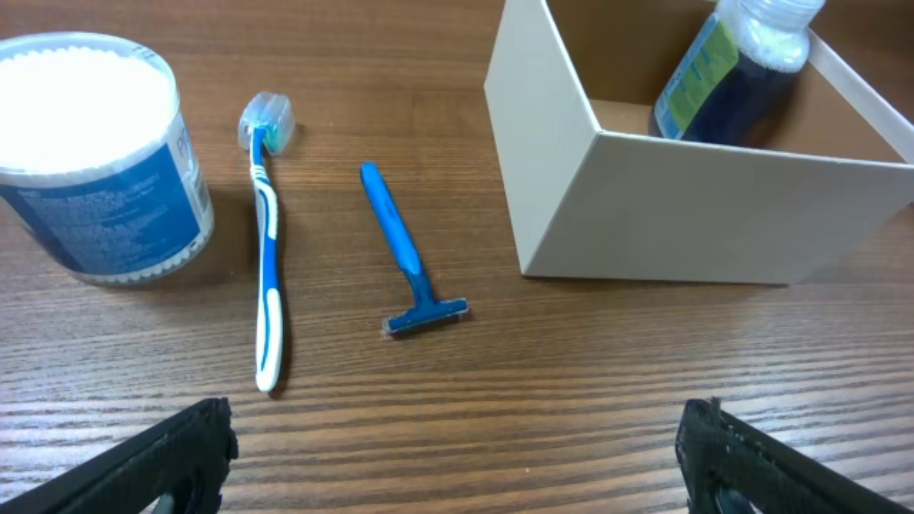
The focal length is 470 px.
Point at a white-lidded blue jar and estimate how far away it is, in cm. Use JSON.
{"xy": [92, 150], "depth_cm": 16.8}
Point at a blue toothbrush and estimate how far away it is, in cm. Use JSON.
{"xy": [267, 250], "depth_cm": 23.4}
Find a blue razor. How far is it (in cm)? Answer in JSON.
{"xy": [404, 260], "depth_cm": 23.8}
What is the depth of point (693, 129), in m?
0.317
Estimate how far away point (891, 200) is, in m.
0.230
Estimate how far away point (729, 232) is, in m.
0.241
